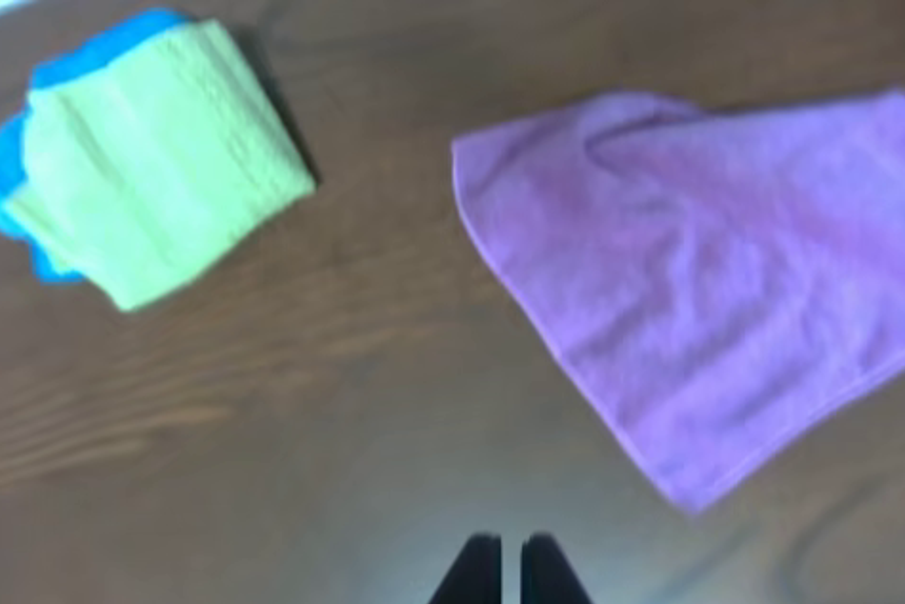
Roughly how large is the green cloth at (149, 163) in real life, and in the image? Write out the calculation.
Actual span ~ 16.0 cm
Edge pixels: (32, 232), (266, 96)
Span in pixels = sqrt((266 - 32)**2 + (232 - 96)**2) = 271 px
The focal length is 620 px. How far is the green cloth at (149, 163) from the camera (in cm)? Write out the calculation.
Depth = focal length * actual span / span in pixels = 620 * 16.0 / 271 = 36.6 cm
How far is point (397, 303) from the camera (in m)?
0.407
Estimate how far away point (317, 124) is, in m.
0.430
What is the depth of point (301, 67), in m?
0.437
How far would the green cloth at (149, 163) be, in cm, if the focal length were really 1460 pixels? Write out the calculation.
Depth = focal length * actual span / span in pixels = 1460 * 16.0 / 271 = 86.2 cm
